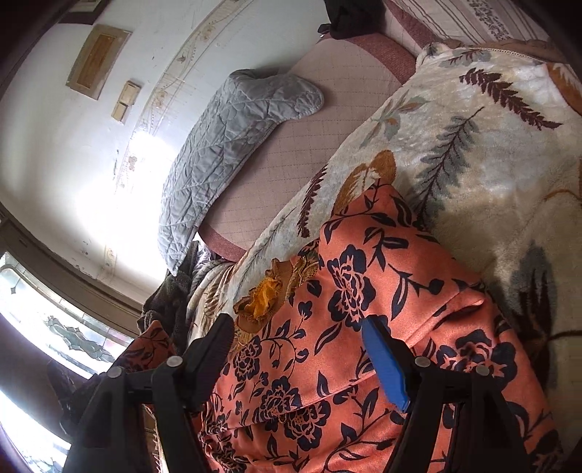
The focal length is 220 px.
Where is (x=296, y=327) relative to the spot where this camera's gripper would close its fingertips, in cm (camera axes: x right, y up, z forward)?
(0.0, -4.4, 11.5)

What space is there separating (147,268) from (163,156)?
2.204 ft

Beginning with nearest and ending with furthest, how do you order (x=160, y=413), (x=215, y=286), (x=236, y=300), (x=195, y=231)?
(x=160, y=413)
(x=236, y=300)
(x=195, y=231)
(x=215, y=286)

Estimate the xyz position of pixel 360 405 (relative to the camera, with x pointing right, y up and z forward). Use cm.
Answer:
(5.2, -11.9, 14.6)

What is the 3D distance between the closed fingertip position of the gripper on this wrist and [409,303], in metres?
0.078

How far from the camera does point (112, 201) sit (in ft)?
2.579

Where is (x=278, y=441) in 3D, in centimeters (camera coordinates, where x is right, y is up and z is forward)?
(-1.9, -20.7, 18.6)

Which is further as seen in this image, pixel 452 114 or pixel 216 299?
pixel 216 299

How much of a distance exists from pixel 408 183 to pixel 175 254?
2.015 feet

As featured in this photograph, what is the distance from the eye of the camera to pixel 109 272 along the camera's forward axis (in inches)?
41.86

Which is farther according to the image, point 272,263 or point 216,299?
point 216,299

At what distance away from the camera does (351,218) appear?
0.722 feet

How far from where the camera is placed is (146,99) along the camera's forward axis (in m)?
0.541

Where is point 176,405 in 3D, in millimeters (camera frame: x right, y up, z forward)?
(-37, -47, 51)

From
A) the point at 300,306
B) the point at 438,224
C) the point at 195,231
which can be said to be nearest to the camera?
the point at 438,224

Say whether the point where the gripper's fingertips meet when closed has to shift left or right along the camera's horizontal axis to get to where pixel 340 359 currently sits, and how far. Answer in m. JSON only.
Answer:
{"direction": "right", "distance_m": 0.037}

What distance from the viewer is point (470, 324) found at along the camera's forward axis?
0.336ft

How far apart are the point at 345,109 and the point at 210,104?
0.411 m

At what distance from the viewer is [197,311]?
25.66 inches

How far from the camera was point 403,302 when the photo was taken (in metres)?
0.143

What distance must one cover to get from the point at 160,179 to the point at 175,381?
3.115 feet

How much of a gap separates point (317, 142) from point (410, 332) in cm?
45.2

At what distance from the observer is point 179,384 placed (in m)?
0.064

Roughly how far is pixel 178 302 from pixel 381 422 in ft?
2.472

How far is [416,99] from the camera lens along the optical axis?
27.4cm

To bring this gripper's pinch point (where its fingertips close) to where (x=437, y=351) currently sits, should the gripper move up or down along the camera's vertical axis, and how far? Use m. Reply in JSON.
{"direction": "down", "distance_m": 0.028}

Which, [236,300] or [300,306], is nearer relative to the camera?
[300,306]
